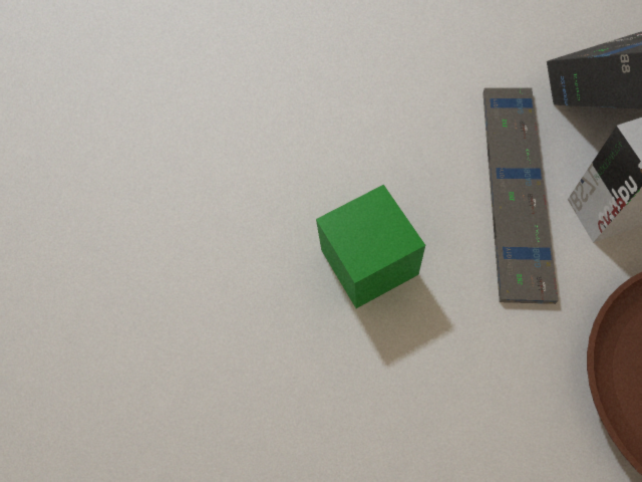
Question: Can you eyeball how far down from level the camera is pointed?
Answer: 65 degrees

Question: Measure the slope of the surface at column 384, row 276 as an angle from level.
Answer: 90 degrees

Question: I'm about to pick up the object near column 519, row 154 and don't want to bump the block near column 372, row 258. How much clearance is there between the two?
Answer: 0.05 meters

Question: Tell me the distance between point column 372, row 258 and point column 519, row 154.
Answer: 0.14 meters

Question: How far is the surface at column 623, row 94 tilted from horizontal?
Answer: 90 degrees

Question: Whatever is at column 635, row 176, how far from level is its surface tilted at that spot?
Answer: 90 degrees

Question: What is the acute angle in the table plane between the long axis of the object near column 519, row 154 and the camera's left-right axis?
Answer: 87 degrees

